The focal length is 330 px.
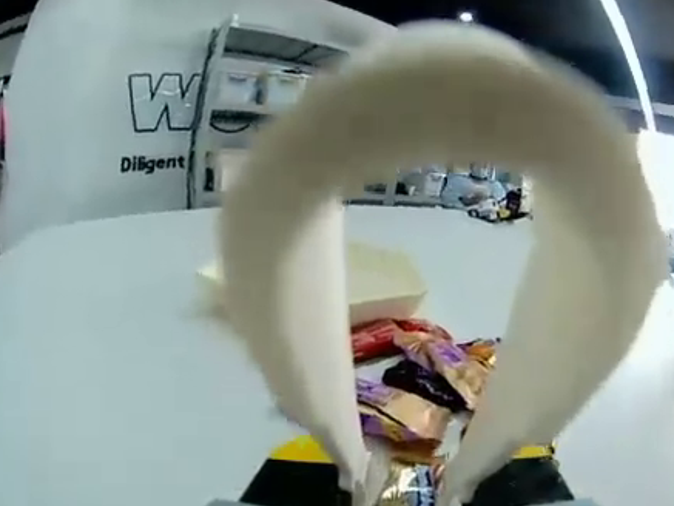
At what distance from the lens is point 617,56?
84.82 inches

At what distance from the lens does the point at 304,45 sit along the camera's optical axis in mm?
2026

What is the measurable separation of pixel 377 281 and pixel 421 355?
14.3cm

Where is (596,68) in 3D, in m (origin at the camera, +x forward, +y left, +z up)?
(2.627, -3.019, 2.499)

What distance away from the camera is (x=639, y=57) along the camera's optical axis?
170.6 cm

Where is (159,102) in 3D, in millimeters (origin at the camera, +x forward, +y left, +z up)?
(2004, 1385, 1137)

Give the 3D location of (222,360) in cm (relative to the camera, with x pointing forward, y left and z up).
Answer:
(19.7, 7.7, -6.7)

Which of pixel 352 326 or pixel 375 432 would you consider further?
pixel 352 326

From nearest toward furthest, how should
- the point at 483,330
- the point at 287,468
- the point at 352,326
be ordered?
the point at 287,468 < the point at 352,326 < the point at 483,330

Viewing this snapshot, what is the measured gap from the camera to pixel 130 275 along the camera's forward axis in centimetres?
33.4

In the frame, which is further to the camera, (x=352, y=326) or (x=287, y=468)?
(x=352, y=326)

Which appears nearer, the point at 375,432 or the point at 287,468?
the point at 287,468

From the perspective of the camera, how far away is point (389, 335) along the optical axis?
0.213 meters

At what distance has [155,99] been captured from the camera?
6.482 feet

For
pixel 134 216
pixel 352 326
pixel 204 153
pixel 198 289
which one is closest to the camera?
pixel 352 326

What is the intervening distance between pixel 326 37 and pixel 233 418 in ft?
10.135

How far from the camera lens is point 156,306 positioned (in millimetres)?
265

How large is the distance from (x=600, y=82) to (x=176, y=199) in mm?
5006

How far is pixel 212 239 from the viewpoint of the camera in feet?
1.709

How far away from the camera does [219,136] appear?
2.357 metres

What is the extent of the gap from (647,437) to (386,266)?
0.288 metres

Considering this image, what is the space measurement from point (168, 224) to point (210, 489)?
2.112 feet

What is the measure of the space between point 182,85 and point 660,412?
2.809 meters
